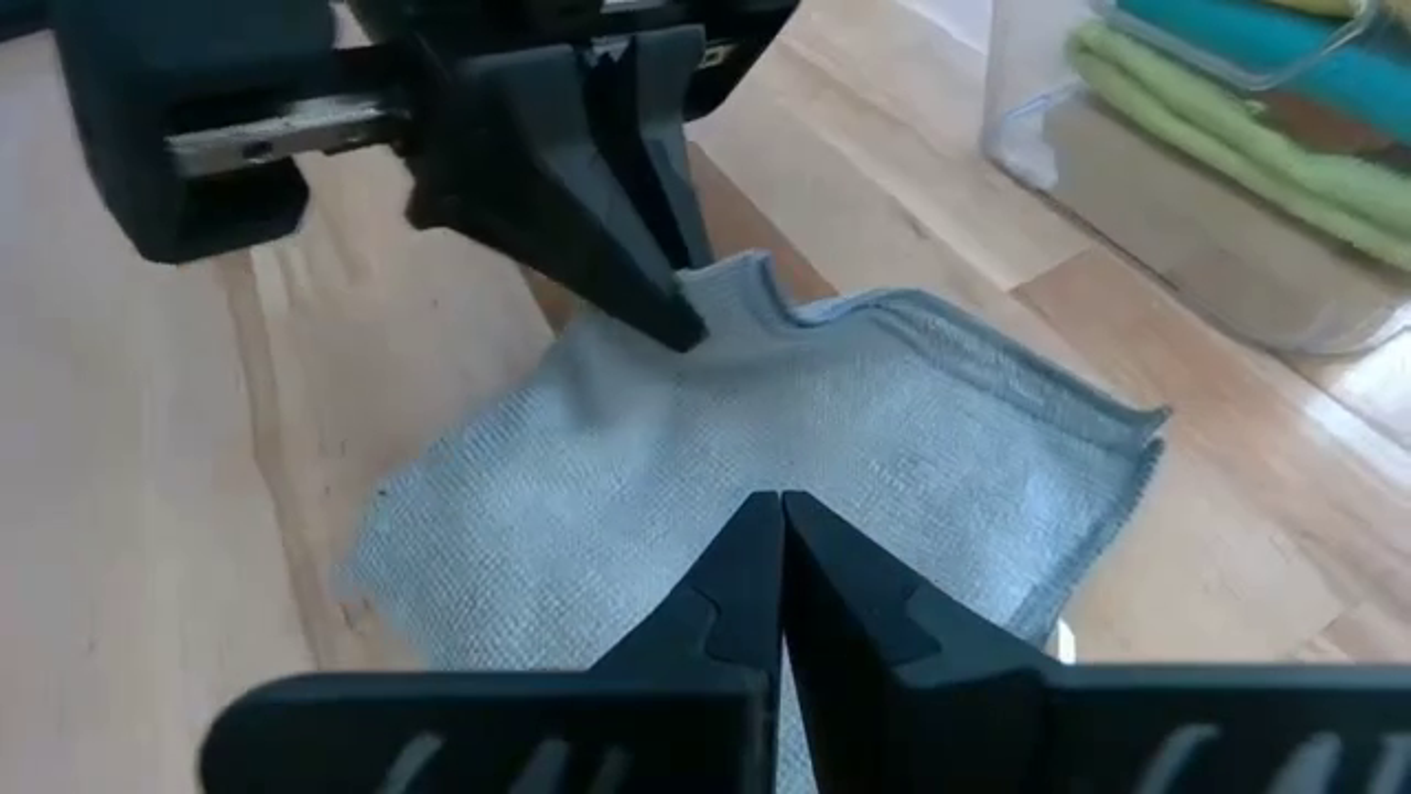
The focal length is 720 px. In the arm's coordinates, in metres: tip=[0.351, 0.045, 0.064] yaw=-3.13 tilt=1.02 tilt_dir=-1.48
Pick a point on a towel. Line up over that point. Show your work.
Towel: at (860, 400)
Spot straight below the gripper: (796, 672)
Gap right in the image ≈ 0.024 m
Gap up in the image ≈ 0.077 m
Image right, in the arm's axes = (cos(yaw), sin(yaw)) = (cos(-3.13), sin(-3.13)) = (-1.000, -0.012)
Image up, in the arm's axes = (-sin(yaw), cos(yaw)) = (0.012, -1.000)
Move = gap right × image right + gap up × image up = 0.024 × (-1.000, -0.012) + 0.077 × (0.012, -1.000) = (-0.023, -0.077) m
Target = tip + move = (0.351, 0.045) + (-0.023, -0.077) = (0.328, -0.032) m
Length of the move = √((-0.023)² + (-0.077)²) = 0.080 m
Lined up before the move (within 0.02 m)? 0.080 ≥ 0.02, so no
